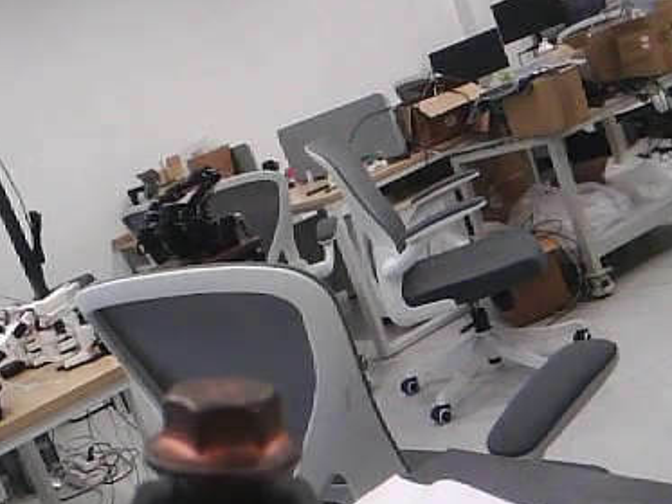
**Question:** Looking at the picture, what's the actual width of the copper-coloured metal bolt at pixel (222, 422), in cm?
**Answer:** 1.5 cm

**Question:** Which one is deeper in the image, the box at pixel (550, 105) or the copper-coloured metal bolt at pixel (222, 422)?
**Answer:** the box

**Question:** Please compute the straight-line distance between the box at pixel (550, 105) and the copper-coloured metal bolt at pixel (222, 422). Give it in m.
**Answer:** 3.338 m

